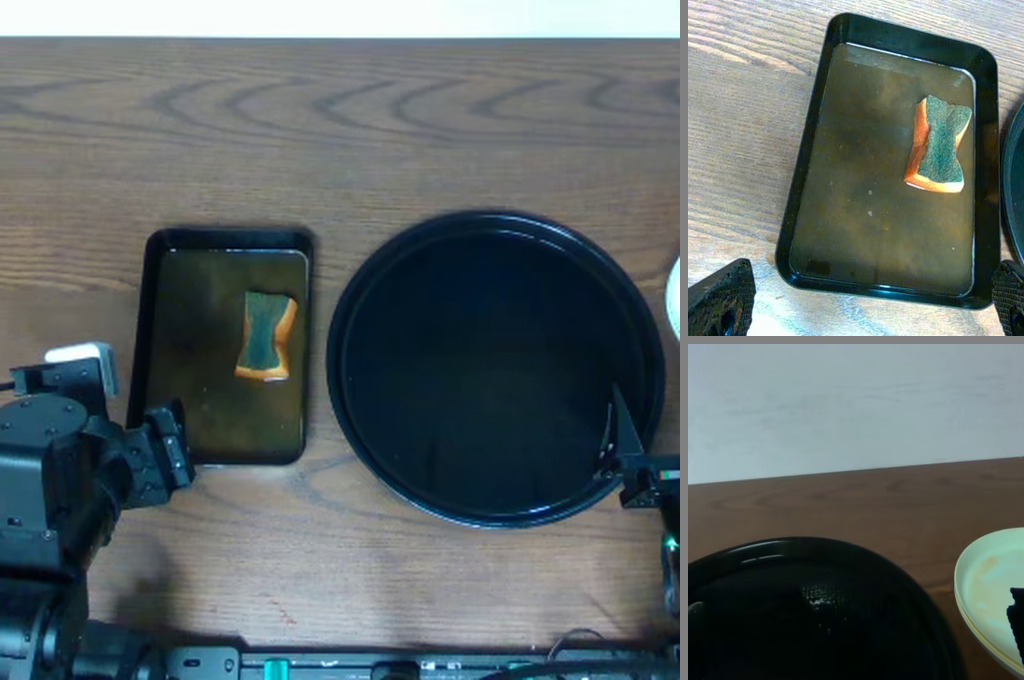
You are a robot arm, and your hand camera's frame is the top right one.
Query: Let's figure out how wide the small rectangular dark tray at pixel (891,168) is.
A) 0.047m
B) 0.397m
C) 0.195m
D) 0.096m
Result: C)
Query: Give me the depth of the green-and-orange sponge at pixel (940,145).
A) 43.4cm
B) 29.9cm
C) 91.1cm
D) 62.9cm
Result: B)
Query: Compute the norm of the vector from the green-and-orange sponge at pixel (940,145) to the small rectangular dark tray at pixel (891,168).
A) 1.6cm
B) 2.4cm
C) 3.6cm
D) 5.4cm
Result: D)
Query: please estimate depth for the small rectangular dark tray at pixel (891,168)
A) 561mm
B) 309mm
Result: B)
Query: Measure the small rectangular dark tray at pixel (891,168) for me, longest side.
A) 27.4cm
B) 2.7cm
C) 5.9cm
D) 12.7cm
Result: A)
